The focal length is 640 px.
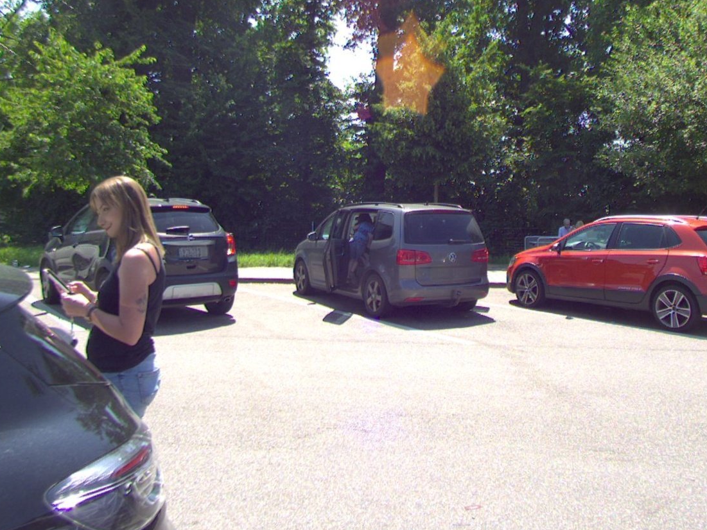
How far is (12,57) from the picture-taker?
1064 inches

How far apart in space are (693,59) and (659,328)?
12.9 metres

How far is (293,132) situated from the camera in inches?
1095

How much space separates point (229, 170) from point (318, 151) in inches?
260

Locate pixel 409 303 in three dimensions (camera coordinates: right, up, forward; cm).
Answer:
(79, -52, 902)

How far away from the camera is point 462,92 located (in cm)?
1737

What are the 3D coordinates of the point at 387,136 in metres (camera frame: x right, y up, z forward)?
(0.98, 3.56, 18.17)

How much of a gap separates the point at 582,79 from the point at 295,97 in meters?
12.0

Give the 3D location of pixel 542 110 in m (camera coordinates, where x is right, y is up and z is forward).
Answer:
(7.33, 5.76, 24.24)

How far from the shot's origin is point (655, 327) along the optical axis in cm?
838

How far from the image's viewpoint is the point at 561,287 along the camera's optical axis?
32.3 ft

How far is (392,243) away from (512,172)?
60.3 ft

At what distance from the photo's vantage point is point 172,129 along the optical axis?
2571 cm

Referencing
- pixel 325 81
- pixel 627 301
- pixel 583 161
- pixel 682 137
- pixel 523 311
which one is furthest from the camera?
pixel 325 81

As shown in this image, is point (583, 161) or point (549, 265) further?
point (583, 161)

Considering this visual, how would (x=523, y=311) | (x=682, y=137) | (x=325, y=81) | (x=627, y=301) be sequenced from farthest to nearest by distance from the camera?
(x=325, y=81)
(x=682, y=137)
(x=523, y=311)
(x=627, y=301)

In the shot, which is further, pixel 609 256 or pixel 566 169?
pixel 566 169

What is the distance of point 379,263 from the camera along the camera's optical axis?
911 cm

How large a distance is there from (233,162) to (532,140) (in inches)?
509

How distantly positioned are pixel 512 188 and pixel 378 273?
661 inches

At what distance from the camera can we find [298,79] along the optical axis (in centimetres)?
2590

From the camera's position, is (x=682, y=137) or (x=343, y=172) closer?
(x=682, y=137)

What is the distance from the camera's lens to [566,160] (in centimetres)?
2401
